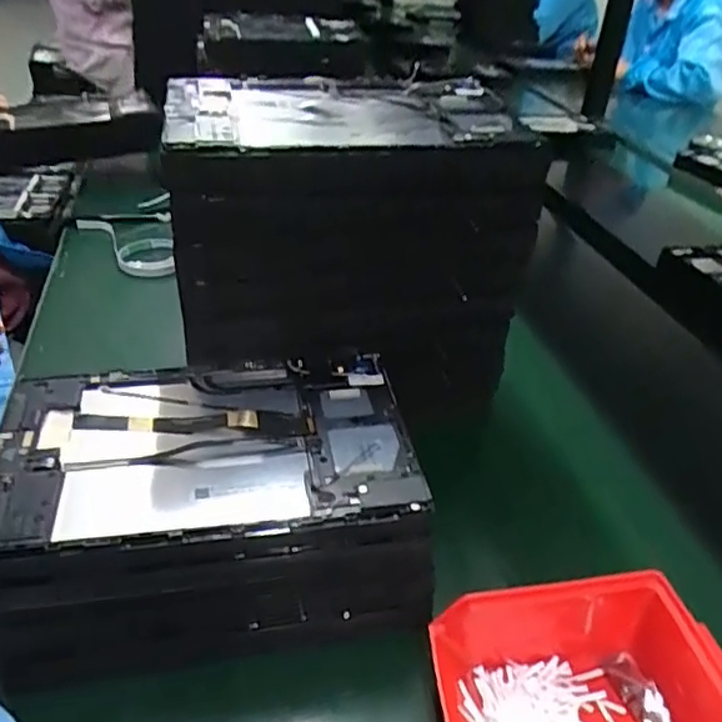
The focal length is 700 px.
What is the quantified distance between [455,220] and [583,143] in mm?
1169

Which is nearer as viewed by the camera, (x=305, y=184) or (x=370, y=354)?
(x=305, y=184)

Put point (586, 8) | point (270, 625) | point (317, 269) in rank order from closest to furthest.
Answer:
point (270, 625), point (317, 269), point (586, 8)

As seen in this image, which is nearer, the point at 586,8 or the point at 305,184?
the point at 305,184

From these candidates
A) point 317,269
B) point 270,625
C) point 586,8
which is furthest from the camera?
point 586,8

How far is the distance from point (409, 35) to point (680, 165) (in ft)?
5.635

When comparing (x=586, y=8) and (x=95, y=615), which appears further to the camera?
(x=586, y=8)

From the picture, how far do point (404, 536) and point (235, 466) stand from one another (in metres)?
0.109

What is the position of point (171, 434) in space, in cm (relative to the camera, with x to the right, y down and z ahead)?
(-11.4, 4.4, 42.1)

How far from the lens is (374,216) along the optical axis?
17.51 inches

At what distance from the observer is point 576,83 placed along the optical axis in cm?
167.8

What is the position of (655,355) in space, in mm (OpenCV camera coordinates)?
(266, -5, 635)

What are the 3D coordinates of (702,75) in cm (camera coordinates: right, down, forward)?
(83.6, -69.9, 171.7)

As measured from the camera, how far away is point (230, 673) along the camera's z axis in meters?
0.401

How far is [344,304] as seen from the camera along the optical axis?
0.471 m

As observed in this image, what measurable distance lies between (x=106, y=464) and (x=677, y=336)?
50.1cm

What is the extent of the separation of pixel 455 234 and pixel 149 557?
0.270 metres

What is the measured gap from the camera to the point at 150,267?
2.671ft

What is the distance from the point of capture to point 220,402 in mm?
454

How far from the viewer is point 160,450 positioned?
41.5 cm

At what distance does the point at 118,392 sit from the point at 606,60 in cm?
127.1

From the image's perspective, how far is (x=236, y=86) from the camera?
1.759 feet

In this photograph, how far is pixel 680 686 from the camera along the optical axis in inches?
14.95
